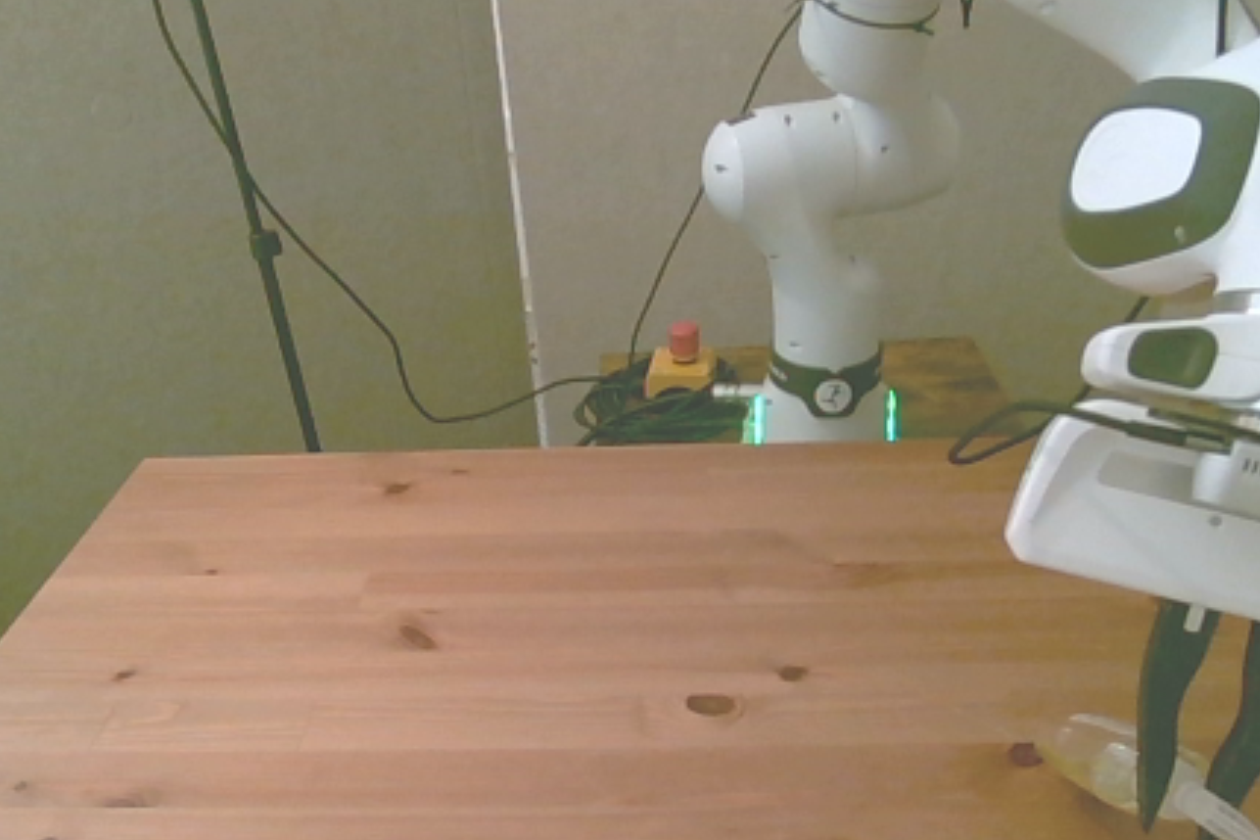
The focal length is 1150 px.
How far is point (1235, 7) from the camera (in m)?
0.603
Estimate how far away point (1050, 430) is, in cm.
47.2
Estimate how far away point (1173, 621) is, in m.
0.477
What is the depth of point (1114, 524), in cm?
47.3
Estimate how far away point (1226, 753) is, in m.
0.477
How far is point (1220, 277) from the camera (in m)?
0.477
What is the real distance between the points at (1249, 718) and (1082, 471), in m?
0.123
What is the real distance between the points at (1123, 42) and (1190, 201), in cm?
22.3
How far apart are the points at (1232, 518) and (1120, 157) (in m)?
0.164
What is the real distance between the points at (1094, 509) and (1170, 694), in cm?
8.5
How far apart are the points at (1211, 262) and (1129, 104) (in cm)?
7.9
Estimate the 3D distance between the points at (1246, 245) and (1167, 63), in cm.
22.4
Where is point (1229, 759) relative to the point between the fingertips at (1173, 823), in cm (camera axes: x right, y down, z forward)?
1.5, -3.1, -1.8
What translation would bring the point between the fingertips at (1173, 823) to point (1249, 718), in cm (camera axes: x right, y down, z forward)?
2.2, -4.9, -2.2
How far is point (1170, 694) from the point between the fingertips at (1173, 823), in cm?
6.0
